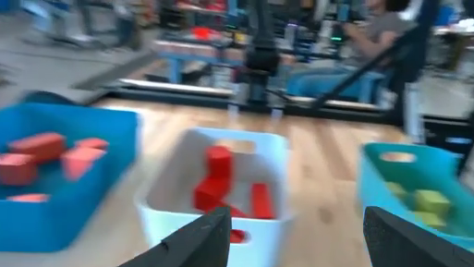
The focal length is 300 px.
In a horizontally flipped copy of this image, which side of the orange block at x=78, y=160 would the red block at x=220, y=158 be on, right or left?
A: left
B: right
A
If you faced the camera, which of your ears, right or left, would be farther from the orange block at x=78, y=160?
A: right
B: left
B
